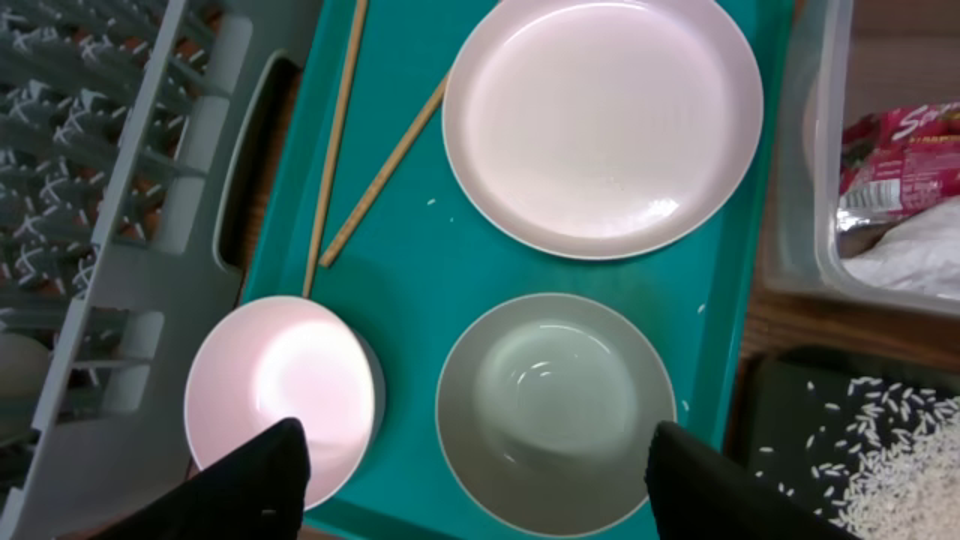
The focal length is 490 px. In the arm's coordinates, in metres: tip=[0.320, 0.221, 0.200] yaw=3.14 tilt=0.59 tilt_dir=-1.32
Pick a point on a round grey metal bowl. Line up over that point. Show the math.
Round grey metal bowl: pixel (555, 390)
Spot straight below the gripper: (532, 372)
Gap right in the picture ≈ 0.013 m
Gap up in the picture ≈ -0.010 m
Picture right, in the arm's axes = (cos(yaw), sin(yaw)) = (cos(3.14), sin(3.14)) = (-1.000, 0.002)
Picture up, in the arm's axes = (-sin(yaw), cos(yaw)) = (-0.002, -1.000)
Move = gap right × picture right + gap up × picture up = 0.013 × (-1.000, 0.002) + (-0.010) × (-0.002, -1.000) = (-0.013, 0.010) m
Target = tip + move = (0.320, 0.221) + (-0.013, 0.010) = (0.307, 0.231) m
Length of the move = √((-0.013)² + 0.010²) = 0.016 m
Already lined up (within 0.02 m)? 0.016 < 0.02, so yes
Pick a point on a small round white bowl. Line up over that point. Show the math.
Small round white bowl: pixel (285, 365)
Spot straight below the gripper: (532, 372)
Gap right in the picture ≈ -0.157 m
Gap up in the picture ≈ 0.002 m
Picture right, in the arm's axes = (cos(yaw), sin(yaw)) = (cos(3.14), sin(3.14)) = (-1.000, 0.002)
Picture up, in the arm's axes = (-sin(yaw), cos(yaw)) = (-0.002, -1.000)
Move = gap right × picture right + gap up × picture up = -0.157 × (-1.000, 0.002) + 0.002 × (-0.002, -1.000) = (0.157, -0.002) m
Target = tip + move = (0.320, 0.221) + (0.157, -0.002) = (0.477, 0.219) m
Length of the move = √(0.157² + (-0.002)²) = 0.157 m
Already lined up (within 0.02 m)? 0.157 ≥ 0.02, so no
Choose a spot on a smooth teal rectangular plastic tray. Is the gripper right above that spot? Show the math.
Smooth teal rectangular plastic tray: pixel (428, 267)
Spot straight below the gripper: (532, 372)
Gap right in the picture ≈ -0.067 m
Gap up in the picture ≈ 0.065 m
Picture right, in the arm's axes = (cos(yaw), sin(yaw)) = (cos(3.14), sin(3.14)) = (-1.000, 0.002)
Picture up, in the arm's axes = (-sin(yaw), cos(yaw)) = (-0.002, -1.000)
Move = gap right × picture right + gap up × picture up = -0.067 × (-1.000, 0.002) + 0.065 × (-0.002, -1.000) = (0.067, -0.065) m
Target = tip + move = (0.320, 0.221) + (0.067, -0.065) = (0.387, 0.156) m
Length of the move = √(0.067² + (-0.065)²) = 0.093 m
Lined up (within 0.02 m)? 0.093 ≥ 0.02, so no
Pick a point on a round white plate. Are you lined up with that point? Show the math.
Round white plate: pixel (605, 98)
Spot straight below the gripper: (532, 372)
Gap right in the picture ≈ 0.047 m
Gap up in the picture ≈ 0.168 m
Picture right, in the arm's axes = (cos(yaw), sin(yaw)) = (cos(3.14), sin(3.14)) = (-1.000, 0.002)
Picture up, in the arm's axes = (-sin(yaw), cos(yaw)) = (-0.002, -1.000)
Move = gap right × picture right + gap up × picture up = 0.047 × (-1.000, 0.002) + 0.168 × (-0.002, -1.000) = (-0.047, -0.168) m
Target = tip + move = (0.320, 0.221) + (-0.047, -0.168) = (0.273, 0.053) m
Length of the move = √((-0.047)² + (-0.168)²) = 0.174 m
Lined up (within 0.02 m)? 0.174 ≥ 0.02, so no
